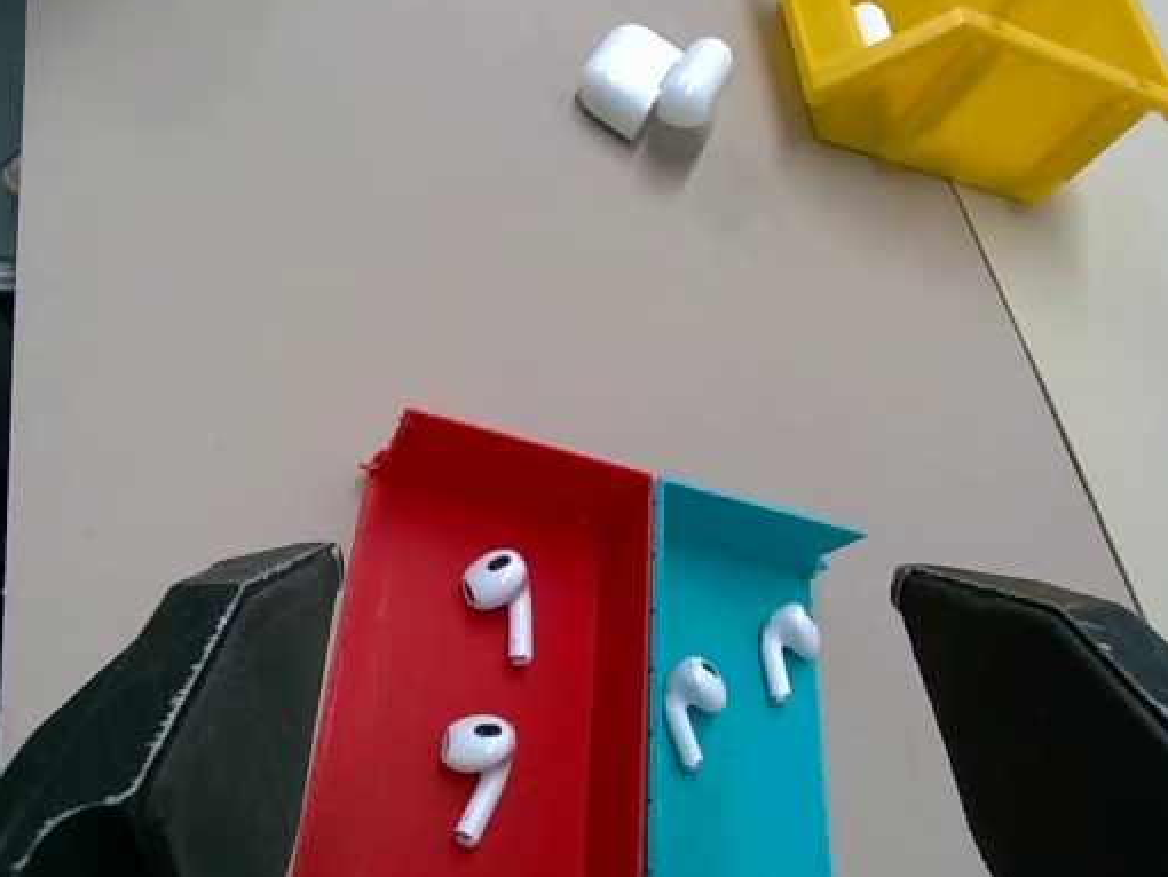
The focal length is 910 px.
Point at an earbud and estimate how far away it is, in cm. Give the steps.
Position in the image: (479, 743)
Edge pixels: (477, 715), (477, 843)
Apparent span = 843 - 715 = 128 px
Physical span ≈ 3.0 cm
Depth = focal length × physical span / apparent span = 910 × 3.0 / 128 = 21.3 cm
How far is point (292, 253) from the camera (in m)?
0.281
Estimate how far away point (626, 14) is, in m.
0.404
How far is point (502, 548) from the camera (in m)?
0.259
